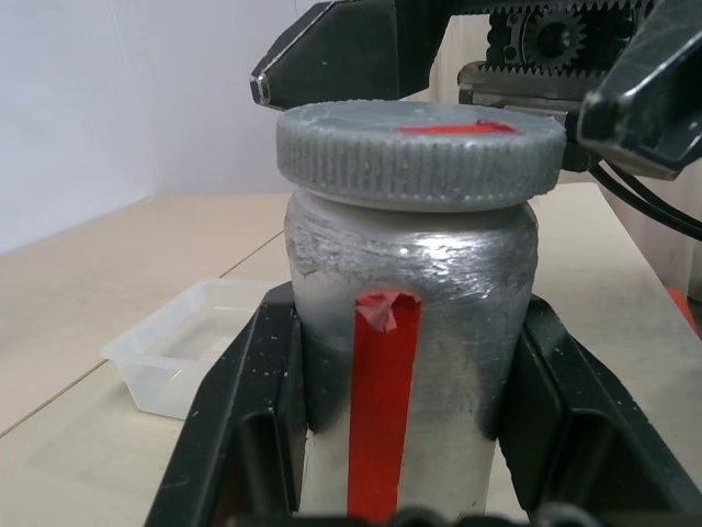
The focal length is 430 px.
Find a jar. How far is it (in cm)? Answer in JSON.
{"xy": [411, 331], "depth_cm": 6.2}
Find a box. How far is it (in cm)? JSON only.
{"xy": [192, 343], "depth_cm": 31.6}
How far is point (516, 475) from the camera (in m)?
0.073
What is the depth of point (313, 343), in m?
0.073
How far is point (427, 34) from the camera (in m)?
0.118
